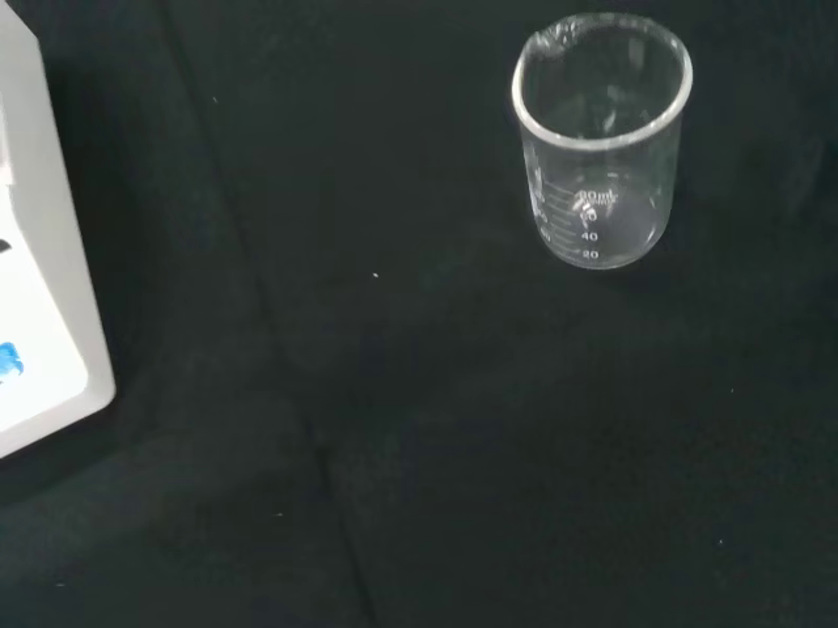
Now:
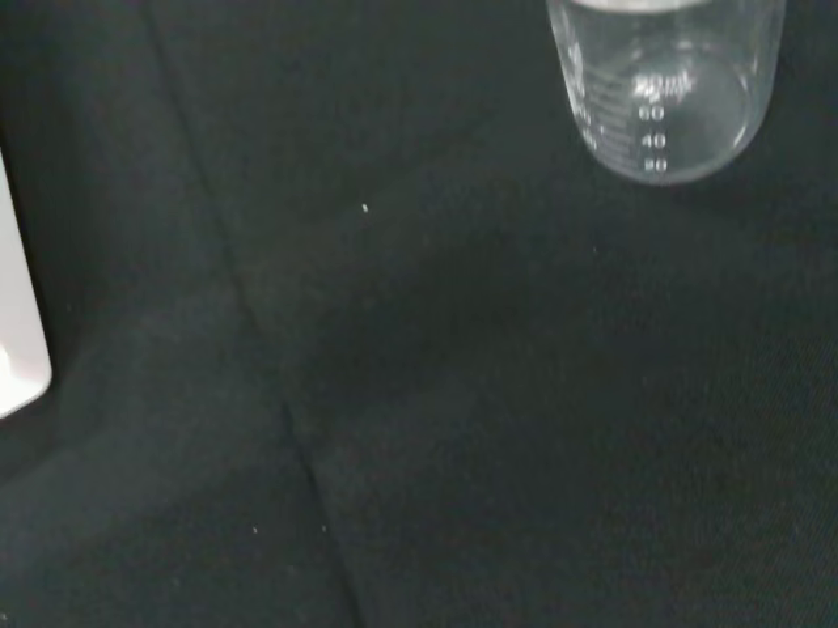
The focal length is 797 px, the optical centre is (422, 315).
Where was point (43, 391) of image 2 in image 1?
[107, 404]
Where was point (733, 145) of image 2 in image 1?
[645, 244]
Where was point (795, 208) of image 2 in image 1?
[687, 291]
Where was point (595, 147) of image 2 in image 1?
[548, 239]
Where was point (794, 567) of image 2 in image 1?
[681, 537]
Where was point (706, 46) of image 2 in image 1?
[626, 176]
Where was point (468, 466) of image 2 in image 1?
[448, 466]
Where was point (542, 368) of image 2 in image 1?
[506, 396]
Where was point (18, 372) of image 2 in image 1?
[94, 389]
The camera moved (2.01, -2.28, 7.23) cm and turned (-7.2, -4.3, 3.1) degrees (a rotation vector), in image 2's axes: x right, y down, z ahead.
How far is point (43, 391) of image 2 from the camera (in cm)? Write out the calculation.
Same point in image 1: (107, 404)
Lens distortion: small
With the camera's turn undone = (107, 404) rotated by (7.2, 4.3, -3.1) degrees = (179, 317)
Disparity in x = 179 - 43 = 136 px
Pixels from centre = 179 - 422 = -243 px
Depth = (focal length · move right - pixels from centre · move ahead) / disparity = (797 · 2.01 - (-243) · 7.23) / 136 = (1601.97 - (-1756.89)) / 136 = 3358.86 / 136 = 24.7 cm
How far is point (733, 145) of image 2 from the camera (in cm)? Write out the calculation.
Same point in image 1: (645, 244)
Lens distortion: small
With the camera's turn undone = (645, 244) rotated by (7.2, 4.3, -3.1) degrees = (709, 124)
Disparity in x = 709 - 733 = -24 px
Pixels from centre = 709 - 422 = 287 px
Depth = (focal length · move right - pixels from centre · move ahead) / disparity = (797 · 2.01 - 287 · 7.23) / (-24) = (1601.97 - 2075.01) / (-24) = -473.04 / (-24) = 19.7 cm
